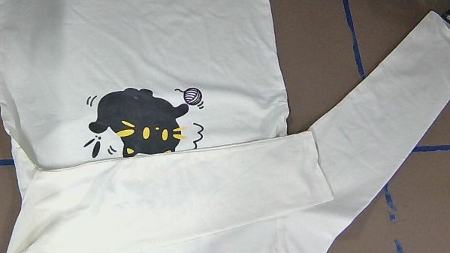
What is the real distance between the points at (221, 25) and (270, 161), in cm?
26.8
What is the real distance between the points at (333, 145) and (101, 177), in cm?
38.1
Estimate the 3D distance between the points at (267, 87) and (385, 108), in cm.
20.3
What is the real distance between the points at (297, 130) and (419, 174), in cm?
20.8
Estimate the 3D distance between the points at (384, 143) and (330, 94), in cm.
11.9
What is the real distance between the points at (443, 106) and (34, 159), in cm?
69.3
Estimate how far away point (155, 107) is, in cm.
86.3
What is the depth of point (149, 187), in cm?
81.1
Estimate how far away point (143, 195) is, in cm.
80.8
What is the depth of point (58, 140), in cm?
83.4
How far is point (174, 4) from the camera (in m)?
0.958
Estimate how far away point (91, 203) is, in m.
0.782
